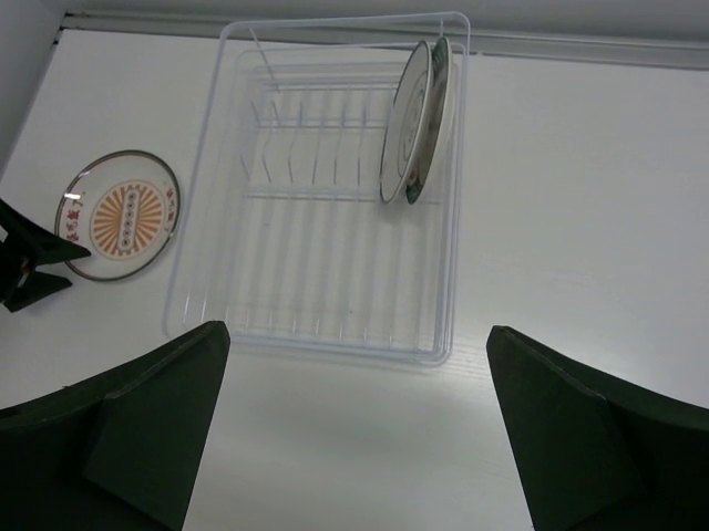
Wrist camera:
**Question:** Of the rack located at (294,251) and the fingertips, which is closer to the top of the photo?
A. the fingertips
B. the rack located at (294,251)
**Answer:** B

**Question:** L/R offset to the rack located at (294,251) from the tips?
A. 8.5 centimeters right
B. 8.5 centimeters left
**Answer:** B

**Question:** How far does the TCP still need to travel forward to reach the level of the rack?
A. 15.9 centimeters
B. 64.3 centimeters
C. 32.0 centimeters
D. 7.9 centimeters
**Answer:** C

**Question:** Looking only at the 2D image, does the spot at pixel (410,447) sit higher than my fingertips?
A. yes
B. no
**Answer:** B

